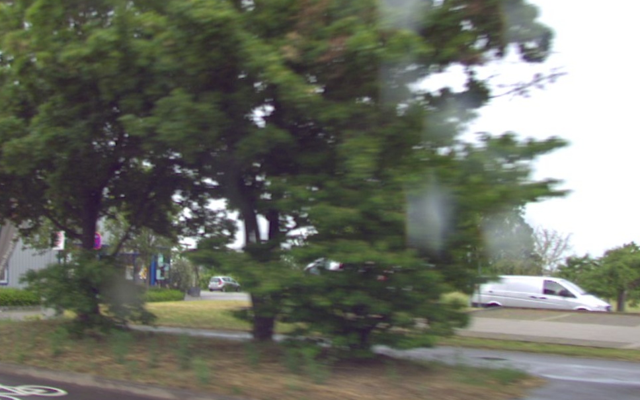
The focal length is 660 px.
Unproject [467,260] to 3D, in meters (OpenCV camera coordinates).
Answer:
(1.74, 0.74, 8.45)

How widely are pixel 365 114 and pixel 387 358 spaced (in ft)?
9.65

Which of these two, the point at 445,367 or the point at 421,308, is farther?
the point at 445,367

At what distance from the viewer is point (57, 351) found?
9049 millimetres

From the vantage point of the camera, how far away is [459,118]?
7.99m

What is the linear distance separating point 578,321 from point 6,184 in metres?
17.4

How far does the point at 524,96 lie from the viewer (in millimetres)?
9811

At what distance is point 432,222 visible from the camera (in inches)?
308

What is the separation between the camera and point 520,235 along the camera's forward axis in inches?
316

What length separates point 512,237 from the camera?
813 cm

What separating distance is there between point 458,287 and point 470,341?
5.28m

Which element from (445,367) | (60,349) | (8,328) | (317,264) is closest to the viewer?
(317,264)

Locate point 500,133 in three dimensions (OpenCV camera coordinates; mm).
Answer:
(2137, -758, 8695)

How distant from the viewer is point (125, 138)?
1126 cm

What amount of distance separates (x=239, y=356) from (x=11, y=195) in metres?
5.04

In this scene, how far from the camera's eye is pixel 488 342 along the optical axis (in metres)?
12.2

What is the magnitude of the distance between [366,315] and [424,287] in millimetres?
992

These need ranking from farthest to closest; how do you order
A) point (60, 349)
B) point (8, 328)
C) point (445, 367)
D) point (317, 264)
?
1. point (8, 328)
2. point (60, 349)
3. point (445, 367)
4. point (317, 264)

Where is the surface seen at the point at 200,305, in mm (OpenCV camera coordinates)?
(-3936, 3364, 21387)

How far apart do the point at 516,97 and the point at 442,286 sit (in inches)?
147

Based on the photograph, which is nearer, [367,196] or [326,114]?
[367,196]

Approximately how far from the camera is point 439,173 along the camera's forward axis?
7.92 metres

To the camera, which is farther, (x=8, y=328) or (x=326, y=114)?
(x=8, y=328)
